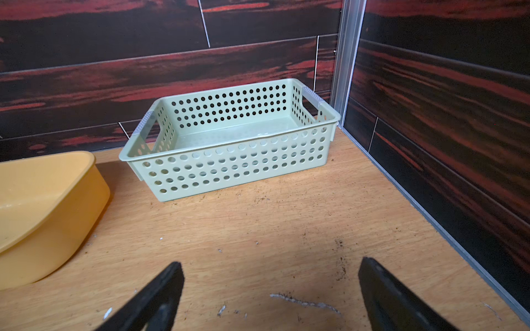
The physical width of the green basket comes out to 11.4 inches.
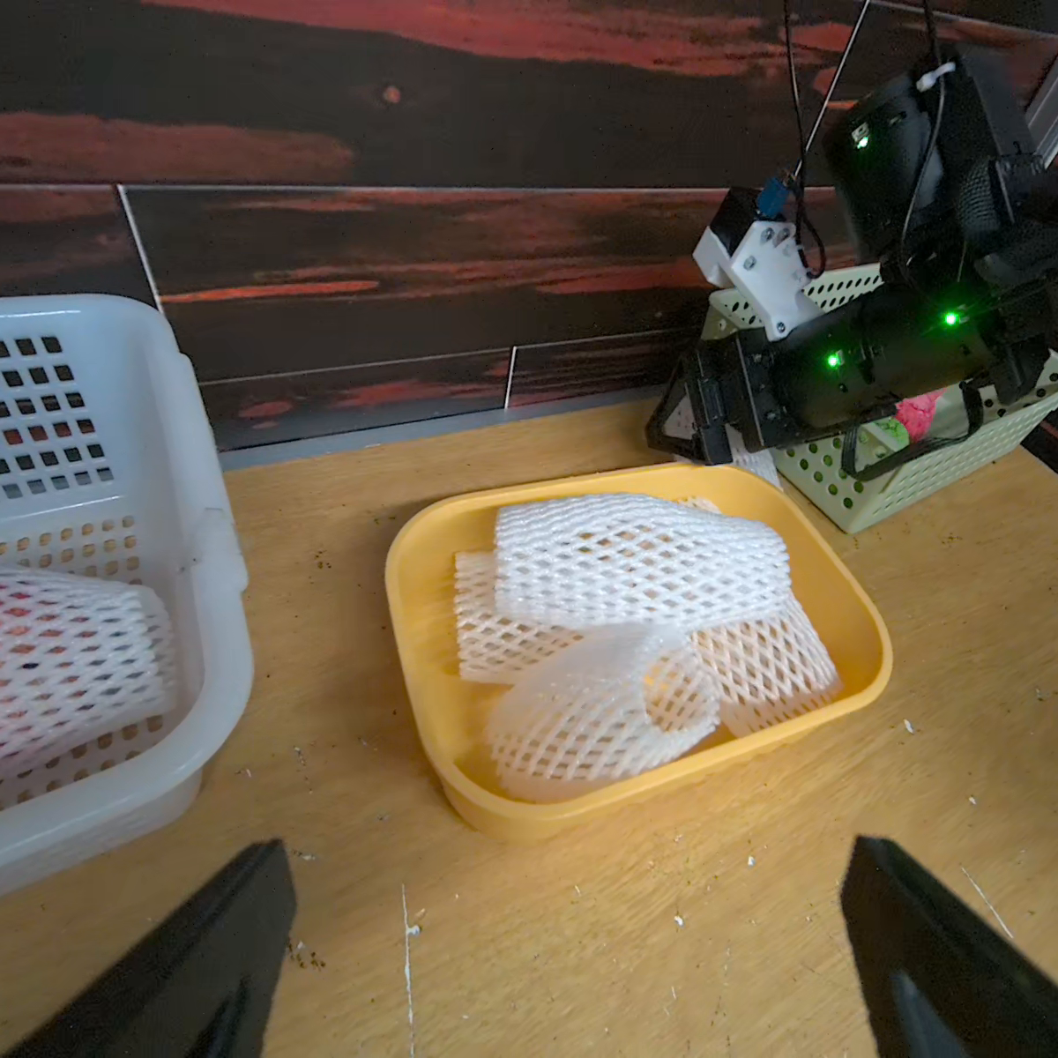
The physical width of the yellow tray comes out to 6.4 inches.
